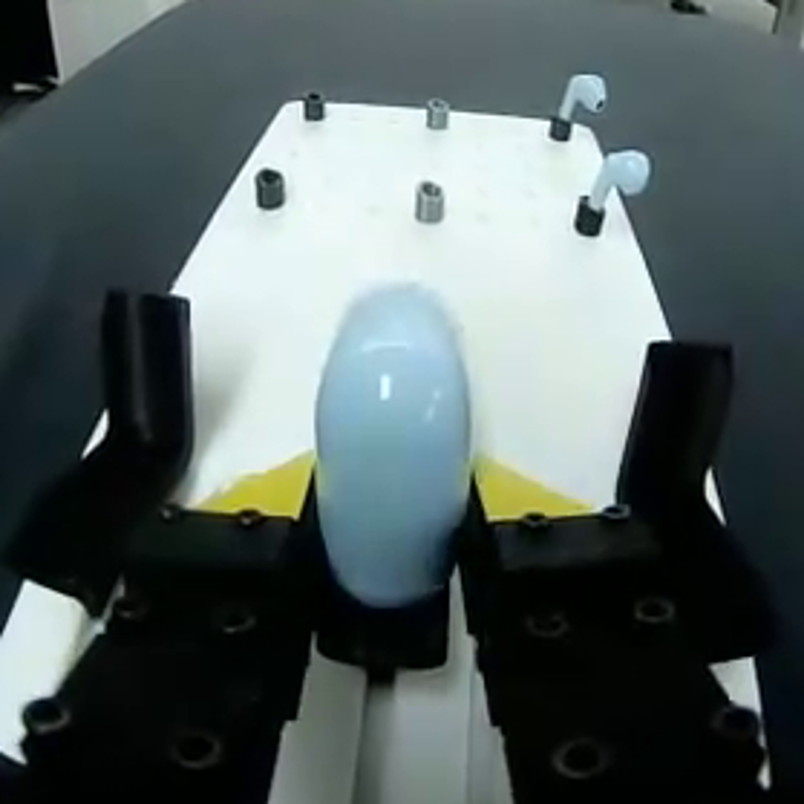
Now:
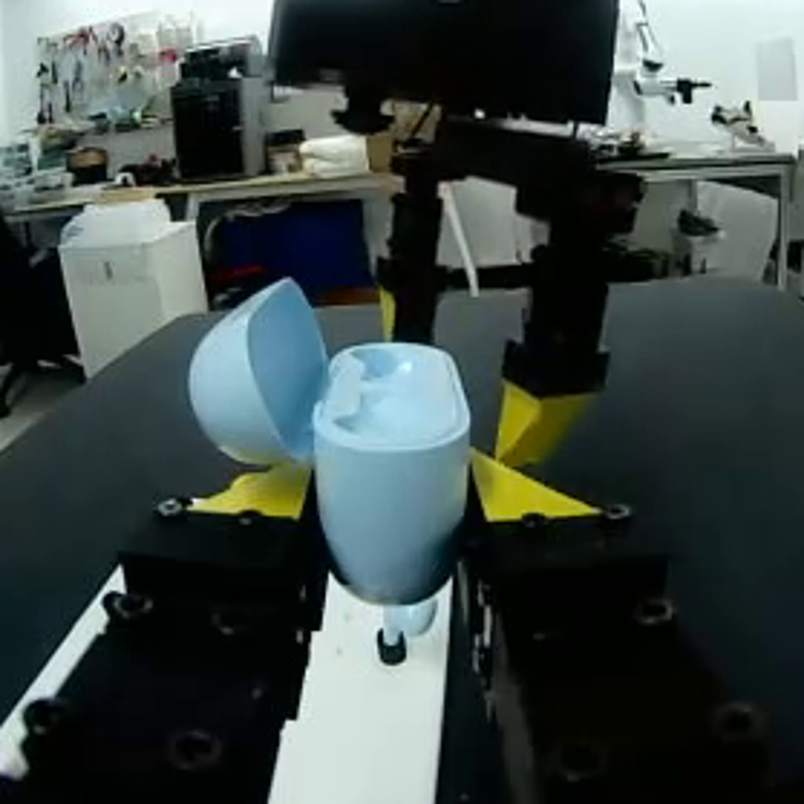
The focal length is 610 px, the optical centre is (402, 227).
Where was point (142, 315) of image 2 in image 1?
[125, 21]
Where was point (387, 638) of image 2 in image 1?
[593, 204]
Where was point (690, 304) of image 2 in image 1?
[736, 39]
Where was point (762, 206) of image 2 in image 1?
[759, 8]
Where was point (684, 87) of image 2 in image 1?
out of view
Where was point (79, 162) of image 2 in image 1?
out of view
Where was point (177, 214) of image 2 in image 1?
out of view
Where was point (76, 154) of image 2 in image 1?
out of view
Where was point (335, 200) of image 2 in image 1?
out of view
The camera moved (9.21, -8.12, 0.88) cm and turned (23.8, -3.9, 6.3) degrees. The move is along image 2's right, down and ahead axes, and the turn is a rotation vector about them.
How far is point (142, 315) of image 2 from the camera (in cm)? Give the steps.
Same point in image 1: (125, 21)
Lens distortion: too large to triangulate
Depth by eye ≈ 210.3 cm
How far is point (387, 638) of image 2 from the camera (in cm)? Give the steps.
Same point in image 1: (593, 204)
Lens distortion: too large to triangulate
Depth by eye ≈ 18.6 cm
